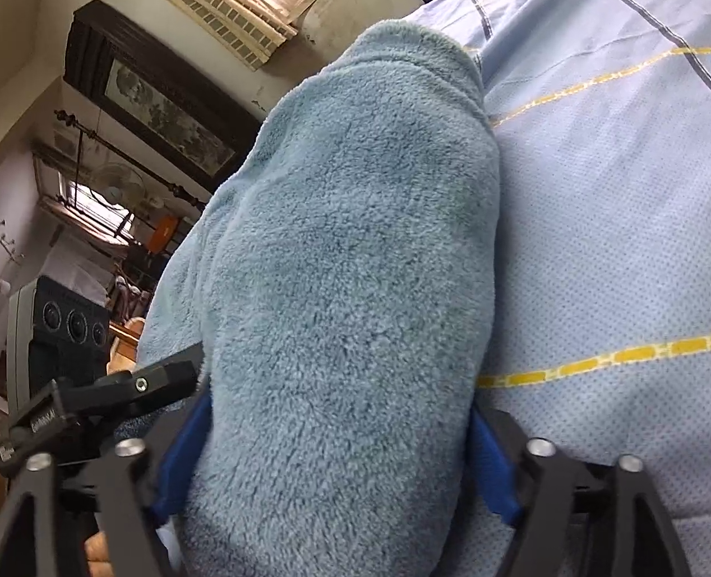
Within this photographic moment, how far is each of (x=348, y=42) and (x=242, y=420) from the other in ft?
4.745

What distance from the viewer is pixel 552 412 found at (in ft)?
0.285

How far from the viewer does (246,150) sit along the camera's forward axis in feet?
5.091

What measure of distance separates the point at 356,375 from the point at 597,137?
137 millimetres

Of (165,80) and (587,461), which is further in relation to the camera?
(165,80)

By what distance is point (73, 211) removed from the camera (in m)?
2.770

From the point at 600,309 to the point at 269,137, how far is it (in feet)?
0.521

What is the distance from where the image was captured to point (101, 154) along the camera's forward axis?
5.968 feet

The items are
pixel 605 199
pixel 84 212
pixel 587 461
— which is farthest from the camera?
pixel 84 212

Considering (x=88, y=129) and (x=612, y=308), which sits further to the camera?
(x=88, y=129)

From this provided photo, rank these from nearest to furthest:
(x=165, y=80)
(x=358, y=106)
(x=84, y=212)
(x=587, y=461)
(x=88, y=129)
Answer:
1. (x=587, y=461)
2. (x=358, y=106)
3. (x=165, y=80)
4. (x=88, y=129)
5. (x=84, y=212)

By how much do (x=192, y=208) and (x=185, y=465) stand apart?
2359mm

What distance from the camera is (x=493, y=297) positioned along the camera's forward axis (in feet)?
0.347

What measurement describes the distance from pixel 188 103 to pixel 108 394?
5.520ft

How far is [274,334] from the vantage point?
89 millimetres

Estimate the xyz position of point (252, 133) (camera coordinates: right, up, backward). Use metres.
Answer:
(-0.498, 0.765, -1.522)

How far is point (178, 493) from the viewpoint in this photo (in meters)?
0.065

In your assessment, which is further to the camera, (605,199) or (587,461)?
(605,199)

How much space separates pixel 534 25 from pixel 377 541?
32.7 centimetres

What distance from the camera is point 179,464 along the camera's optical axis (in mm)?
69

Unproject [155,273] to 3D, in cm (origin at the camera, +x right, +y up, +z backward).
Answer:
(-203.3, 16.1, -310.3)

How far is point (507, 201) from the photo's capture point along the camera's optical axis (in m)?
0.134

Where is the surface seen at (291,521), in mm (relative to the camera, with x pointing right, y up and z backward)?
(-14, -53, -65)
